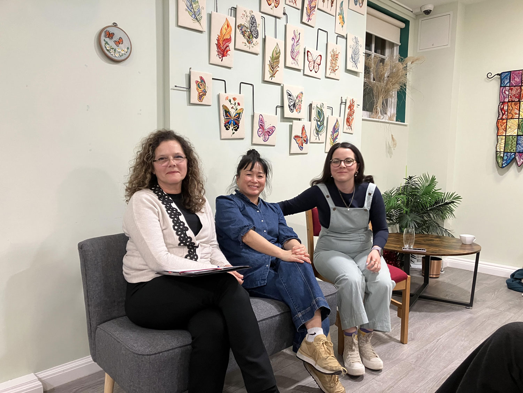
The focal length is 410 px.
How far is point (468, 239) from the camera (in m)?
3.225
